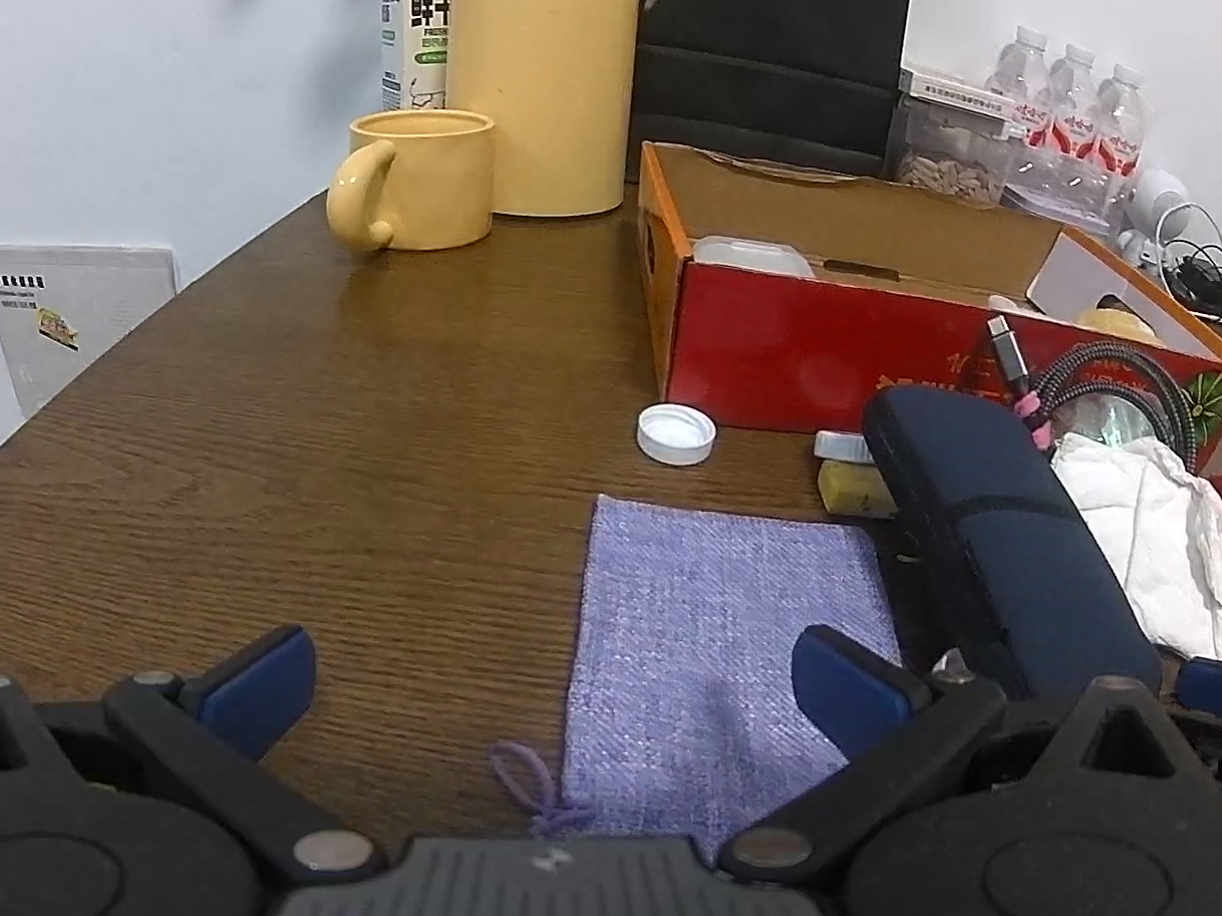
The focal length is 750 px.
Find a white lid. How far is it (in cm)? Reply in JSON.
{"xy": [679, 435], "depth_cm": 28.4}
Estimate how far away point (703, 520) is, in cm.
25.3
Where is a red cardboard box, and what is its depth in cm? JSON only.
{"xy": [813, 354], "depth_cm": 28.4}
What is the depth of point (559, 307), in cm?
40.0
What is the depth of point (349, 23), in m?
0.70
